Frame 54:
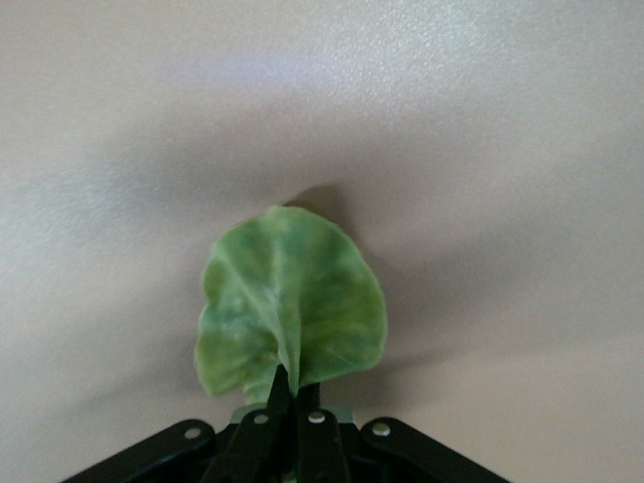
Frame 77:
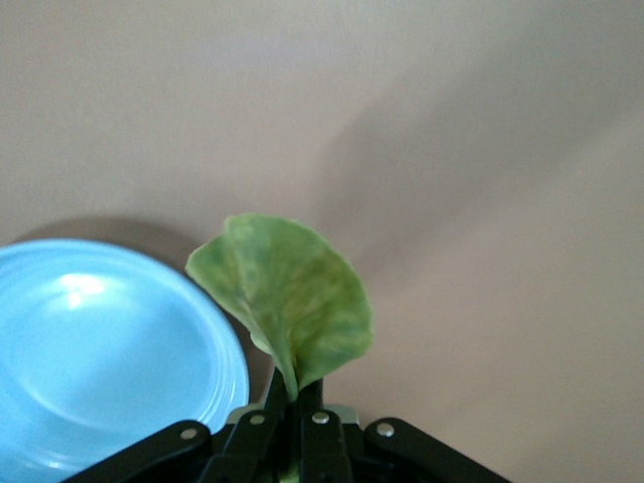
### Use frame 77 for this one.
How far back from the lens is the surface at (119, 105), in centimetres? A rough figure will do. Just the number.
21

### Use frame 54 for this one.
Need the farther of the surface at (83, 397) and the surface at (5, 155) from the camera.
surface at (83, 397)

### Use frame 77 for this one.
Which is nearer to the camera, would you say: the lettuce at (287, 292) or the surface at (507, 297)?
lettuce at (287, 292)

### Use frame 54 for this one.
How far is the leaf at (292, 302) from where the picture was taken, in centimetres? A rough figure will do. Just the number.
14

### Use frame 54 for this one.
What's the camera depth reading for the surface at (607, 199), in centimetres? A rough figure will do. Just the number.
13

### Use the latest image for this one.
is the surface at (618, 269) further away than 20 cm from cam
yes

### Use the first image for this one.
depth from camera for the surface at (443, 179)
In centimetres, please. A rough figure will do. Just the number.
13

